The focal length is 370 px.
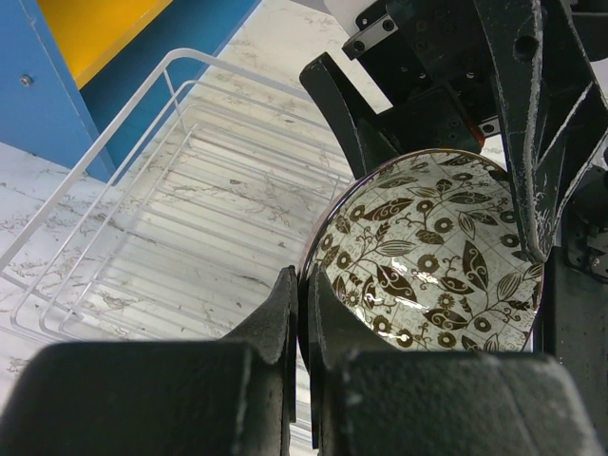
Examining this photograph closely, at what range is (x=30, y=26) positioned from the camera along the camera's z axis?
0.261 meters

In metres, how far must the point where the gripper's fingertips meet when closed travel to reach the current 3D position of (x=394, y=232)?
0.058

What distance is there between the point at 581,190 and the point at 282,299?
0.569 meters

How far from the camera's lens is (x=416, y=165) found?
152 millimetres

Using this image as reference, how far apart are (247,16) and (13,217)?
45.6 centimetres

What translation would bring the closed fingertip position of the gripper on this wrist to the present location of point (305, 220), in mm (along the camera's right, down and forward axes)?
(-3, -29, 299)

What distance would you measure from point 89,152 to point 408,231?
0.275 metres

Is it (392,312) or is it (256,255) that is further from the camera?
(256,255)

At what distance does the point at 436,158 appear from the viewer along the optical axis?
5.84 inches

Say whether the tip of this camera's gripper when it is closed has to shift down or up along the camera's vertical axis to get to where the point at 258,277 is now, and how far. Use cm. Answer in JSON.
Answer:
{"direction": "down", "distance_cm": 3.4}

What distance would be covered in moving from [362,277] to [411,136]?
0.097 m

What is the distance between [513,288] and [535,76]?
0.091 meters

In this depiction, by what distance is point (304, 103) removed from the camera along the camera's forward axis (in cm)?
54.3

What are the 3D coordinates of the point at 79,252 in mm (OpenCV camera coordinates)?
(-240, 24, 386)

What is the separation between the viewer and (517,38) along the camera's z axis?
0.138 meters

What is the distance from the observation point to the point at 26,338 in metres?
0.340

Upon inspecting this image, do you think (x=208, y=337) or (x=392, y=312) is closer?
(x=392, y=312)

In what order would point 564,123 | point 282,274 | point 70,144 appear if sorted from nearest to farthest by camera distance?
point 282,274 < point 564,123 < point 70,144

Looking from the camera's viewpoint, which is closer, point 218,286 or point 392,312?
point 392,312

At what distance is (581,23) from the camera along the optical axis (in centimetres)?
21.5

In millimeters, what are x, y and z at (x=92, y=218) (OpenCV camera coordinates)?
(-238, -11, 406)

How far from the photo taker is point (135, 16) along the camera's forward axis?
361mm

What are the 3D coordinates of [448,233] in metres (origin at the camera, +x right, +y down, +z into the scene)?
(0.067, 0.002, 0.179)

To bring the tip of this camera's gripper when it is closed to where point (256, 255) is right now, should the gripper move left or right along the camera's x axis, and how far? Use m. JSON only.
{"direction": "left", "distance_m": 0.058}

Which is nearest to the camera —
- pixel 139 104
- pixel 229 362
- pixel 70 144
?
pixel 229 362

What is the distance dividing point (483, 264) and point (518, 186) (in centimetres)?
4.8

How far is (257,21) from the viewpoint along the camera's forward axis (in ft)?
2.018
